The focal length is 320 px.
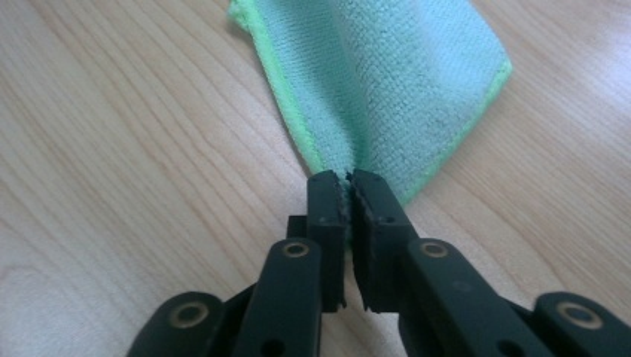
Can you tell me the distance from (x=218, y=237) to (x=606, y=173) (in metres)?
0.148

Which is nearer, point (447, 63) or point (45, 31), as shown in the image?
point (447, 63)

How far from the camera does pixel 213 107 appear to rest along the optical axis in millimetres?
131

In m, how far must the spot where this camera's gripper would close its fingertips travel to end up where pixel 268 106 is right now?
0.050

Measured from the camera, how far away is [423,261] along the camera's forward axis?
0.212 feet

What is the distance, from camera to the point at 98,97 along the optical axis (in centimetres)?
13.2

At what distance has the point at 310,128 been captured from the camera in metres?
0.110

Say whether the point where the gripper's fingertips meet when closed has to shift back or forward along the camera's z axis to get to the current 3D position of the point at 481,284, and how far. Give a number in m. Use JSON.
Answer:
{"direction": "back", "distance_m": 0.055}

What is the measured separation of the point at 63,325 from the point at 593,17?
252mm

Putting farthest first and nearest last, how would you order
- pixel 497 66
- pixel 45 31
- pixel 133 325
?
pixel 45 31 → pixel 497 66 → pixel 133 325

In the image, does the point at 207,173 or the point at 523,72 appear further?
the point at 523,72

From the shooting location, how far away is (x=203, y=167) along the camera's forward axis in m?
0.121

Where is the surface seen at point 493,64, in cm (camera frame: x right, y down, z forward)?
(6.9, -4.4, 12.3)

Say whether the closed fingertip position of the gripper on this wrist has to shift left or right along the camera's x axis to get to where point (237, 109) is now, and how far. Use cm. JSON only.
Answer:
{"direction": "left", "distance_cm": 4.0}

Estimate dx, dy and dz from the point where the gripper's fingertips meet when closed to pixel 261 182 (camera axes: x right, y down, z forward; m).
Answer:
(-0.029, -0.007, 0.007)

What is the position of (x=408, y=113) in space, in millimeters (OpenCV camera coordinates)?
(30, -21, 101)

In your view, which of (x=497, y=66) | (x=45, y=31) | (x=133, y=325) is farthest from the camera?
(x=45, y=31)

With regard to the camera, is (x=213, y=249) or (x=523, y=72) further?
(x=523, y=72)

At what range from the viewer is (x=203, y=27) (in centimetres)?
14.7

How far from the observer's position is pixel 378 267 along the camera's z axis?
0.244 feet

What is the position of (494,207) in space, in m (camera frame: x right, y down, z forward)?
(0.066, 0.010, 0.117)

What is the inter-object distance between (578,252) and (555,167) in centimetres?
3.2

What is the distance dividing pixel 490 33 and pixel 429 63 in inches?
2.02

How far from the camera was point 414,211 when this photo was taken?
11.3 cm

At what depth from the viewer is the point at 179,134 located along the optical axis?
126 mm

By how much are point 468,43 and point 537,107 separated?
4.1 centimetres

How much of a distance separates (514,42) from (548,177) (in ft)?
0.221
